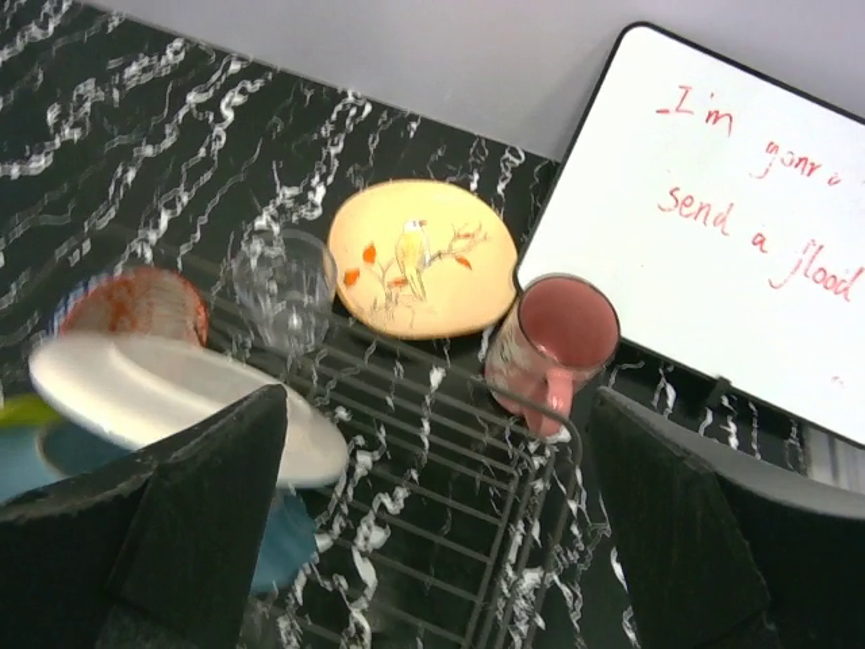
Is the small red-patterned bowl near 149,300 less or more of a hazard to an arm working on the right side of the view than to one on the left?
less

If the small red-patterned bowl near 149,300 were nudged away from the picture's centre line, which way would it travel, right or left?
left

